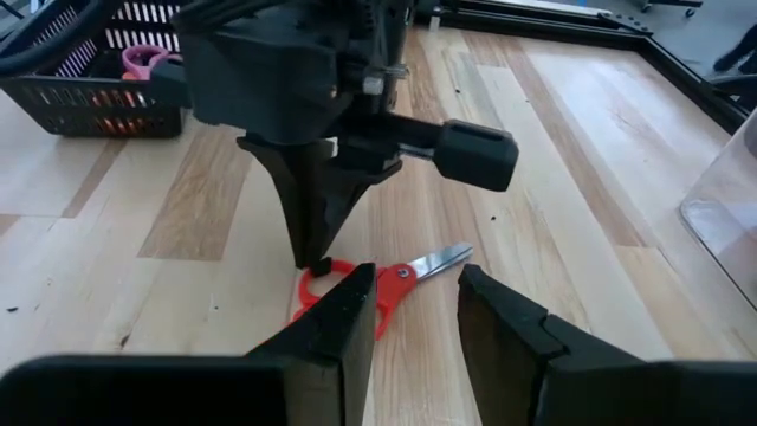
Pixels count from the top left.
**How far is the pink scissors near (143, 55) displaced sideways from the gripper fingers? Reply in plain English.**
The TCP must translate sideways to align with the pink scissors near (143, 55), by 23.0 centimeters left.

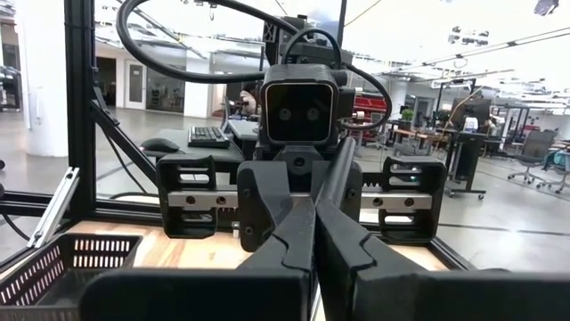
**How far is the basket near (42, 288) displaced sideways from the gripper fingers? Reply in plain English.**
The TCP must translate sideways to align with the basket near (42, 288), by 31.8 centimeters left.

